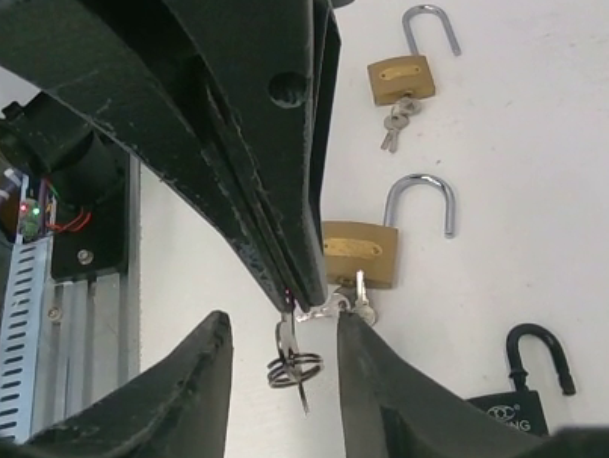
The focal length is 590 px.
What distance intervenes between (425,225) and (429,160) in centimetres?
6.7

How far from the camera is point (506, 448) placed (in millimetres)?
66

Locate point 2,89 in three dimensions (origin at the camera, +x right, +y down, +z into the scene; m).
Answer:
(-0.216, -0.099, 0.416)

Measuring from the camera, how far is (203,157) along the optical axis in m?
0.122

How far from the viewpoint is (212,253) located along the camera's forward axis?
0.503 metres

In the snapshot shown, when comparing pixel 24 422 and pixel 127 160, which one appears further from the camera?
pixel 127 160

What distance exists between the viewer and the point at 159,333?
1.537ft

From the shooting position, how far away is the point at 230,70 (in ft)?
0.329

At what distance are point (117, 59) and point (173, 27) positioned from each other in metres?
0.011

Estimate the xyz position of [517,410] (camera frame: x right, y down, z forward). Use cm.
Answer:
(13.4, 11.5, 36.8)

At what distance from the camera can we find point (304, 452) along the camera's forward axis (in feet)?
1.311

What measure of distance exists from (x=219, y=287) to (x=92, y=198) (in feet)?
0.509

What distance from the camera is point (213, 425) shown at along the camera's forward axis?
9.5 centimetres

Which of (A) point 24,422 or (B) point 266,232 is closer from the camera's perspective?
(B) point 266,232

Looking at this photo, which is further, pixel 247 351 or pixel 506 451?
pixel 247 351

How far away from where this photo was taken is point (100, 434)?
0.072m

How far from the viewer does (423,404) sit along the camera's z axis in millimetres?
87

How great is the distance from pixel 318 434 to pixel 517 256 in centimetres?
20.3

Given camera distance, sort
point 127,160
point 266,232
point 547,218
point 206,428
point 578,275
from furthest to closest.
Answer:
point 127,160 → point 547,218 → point 578,275 → point 266,232 → point 206,428

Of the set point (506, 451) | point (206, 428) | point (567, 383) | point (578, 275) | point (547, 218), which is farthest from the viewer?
point (547, 218)

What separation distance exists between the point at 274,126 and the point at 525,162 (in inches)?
17.02

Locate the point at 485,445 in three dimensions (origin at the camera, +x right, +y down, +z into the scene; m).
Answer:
(0.021, 0.026, 0.069)

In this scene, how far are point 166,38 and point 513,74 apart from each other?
20.45 inches
